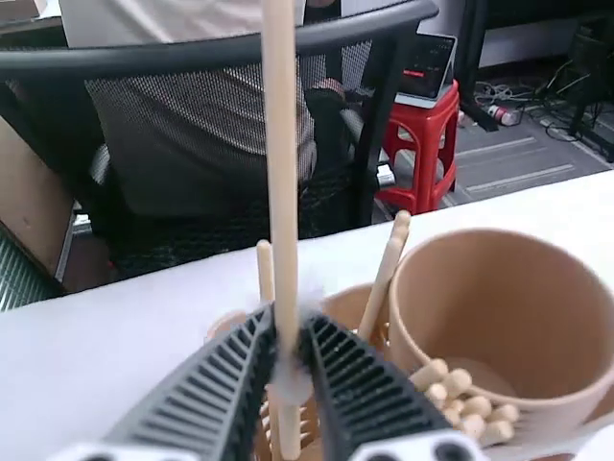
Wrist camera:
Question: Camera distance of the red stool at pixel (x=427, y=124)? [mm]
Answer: About 1358 mm.

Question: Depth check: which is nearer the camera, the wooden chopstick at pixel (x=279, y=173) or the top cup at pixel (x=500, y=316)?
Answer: It's the wooden chopstick.

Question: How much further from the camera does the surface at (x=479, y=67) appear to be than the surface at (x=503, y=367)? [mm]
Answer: About 2165 mm.

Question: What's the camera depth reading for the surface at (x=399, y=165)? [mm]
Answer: 1765 mm.

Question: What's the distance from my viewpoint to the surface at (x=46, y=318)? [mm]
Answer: 392 mm.

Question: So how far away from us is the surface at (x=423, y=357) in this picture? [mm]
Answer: It's about 139 mm away.

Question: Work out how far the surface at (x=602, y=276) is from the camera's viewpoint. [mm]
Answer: Somewhere near 388 mm.

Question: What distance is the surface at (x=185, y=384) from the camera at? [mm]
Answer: Close to 94 mm.

